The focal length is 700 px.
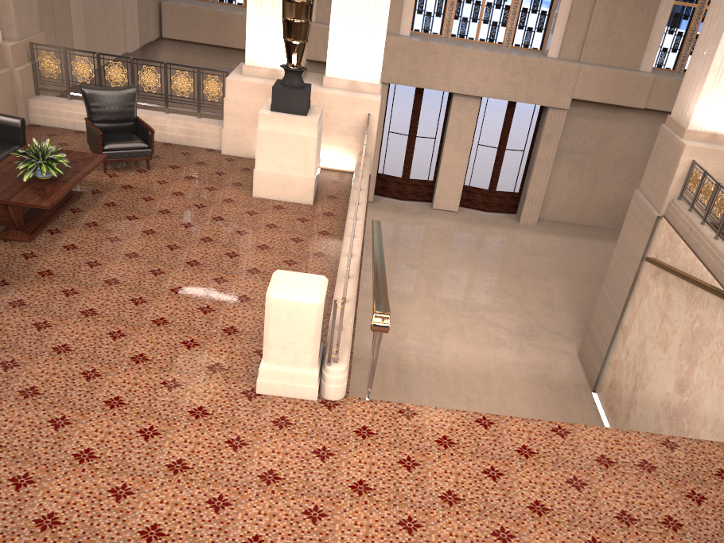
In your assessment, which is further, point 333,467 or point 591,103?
point 591,103

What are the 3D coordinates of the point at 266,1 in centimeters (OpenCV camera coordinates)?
(-115, -323, 892)

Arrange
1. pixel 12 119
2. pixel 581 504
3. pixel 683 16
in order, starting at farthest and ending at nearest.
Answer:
1. pixel 683 16
2. pixel 12 119
3. pixel 581 504

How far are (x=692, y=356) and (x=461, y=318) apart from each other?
4898 millimetres

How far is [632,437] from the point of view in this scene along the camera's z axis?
16.5ft

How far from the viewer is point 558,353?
38.7ft

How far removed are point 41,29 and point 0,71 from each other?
1.44 metres

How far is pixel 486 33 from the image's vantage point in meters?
16.0

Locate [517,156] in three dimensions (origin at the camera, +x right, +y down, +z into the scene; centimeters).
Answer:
(363, -266, 1667)

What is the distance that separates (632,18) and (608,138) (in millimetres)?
2574

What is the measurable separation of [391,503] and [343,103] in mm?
6095

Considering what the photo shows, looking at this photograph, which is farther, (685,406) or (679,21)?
(679,21)

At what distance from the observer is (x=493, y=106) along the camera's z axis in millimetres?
16185

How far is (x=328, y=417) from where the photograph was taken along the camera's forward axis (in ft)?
15.9

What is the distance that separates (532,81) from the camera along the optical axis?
1540 cm

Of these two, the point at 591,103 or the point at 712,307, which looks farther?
the point at 591,103

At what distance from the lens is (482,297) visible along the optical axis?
13279mm

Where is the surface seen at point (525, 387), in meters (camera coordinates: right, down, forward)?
(2.55, 1.80, 10.75)

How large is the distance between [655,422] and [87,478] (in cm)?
710

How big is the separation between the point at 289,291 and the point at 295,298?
0.07m

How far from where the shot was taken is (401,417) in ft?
16.2

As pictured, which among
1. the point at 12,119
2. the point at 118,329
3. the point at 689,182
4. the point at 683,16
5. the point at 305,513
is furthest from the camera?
the point at 683,16

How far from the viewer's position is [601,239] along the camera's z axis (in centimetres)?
1669
